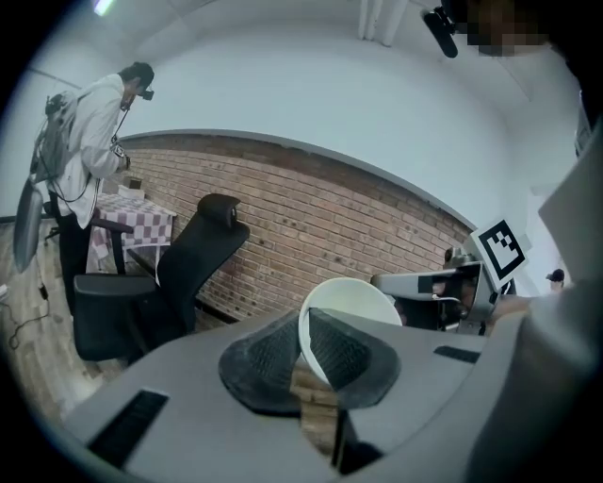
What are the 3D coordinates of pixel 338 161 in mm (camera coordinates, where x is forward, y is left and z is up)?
(821, -227, 495)

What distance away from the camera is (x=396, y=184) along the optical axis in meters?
0.804

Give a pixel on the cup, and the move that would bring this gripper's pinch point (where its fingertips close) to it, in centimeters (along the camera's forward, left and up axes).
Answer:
[350,301], offset (1.1, -3.6, -0.3)

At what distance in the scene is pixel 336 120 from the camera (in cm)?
66.3

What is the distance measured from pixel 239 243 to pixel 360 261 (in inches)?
28.61

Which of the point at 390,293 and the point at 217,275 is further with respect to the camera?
the point at 217,275

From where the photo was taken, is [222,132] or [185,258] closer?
[185,258]

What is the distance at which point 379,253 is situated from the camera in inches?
34.25

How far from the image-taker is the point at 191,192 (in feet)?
3.038

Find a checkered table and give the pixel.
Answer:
(132, 211)

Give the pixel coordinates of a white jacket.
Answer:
(93, 142)

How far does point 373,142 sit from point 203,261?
3.578ft

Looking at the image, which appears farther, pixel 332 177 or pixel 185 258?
pixel 332 177

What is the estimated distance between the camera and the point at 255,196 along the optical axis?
0.891 m

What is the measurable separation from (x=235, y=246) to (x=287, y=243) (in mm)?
363

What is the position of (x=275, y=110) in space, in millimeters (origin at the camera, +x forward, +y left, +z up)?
(680, 164, 783)

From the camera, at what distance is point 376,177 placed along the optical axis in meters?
0.812

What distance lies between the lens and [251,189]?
88.8cm

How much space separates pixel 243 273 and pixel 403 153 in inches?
50.97

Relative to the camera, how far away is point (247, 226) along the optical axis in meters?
0.683
